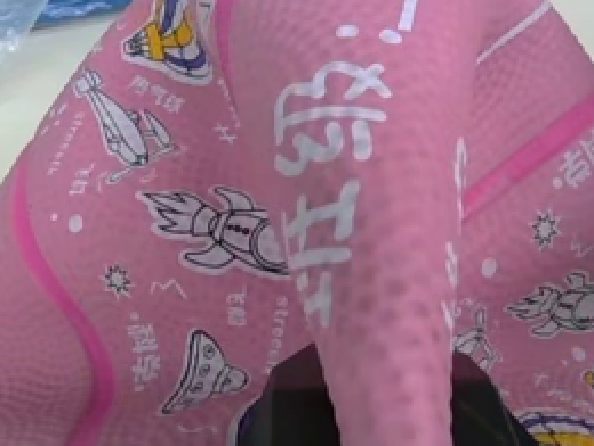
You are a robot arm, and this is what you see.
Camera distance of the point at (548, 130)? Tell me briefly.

It's about 11.6 cm away.

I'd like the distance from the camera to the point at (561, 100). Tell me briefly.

The camera is 11.8 cm from the point at (561, 100).

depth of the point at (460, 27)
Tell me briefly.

I'd say 8.6 cm.

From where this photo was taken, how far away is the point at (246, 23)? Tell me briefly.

Looks like 8.4 cm.

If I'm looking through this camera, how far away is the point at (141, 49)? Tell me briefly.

About 12.5 cm from the camera.

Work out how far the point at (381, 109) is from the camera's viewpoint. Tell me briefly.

6.9 cm or so.

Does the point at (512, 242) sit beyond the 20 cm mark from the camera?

no

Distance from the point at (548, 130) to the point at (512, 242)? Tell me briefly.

Roughly 1.8 cm.

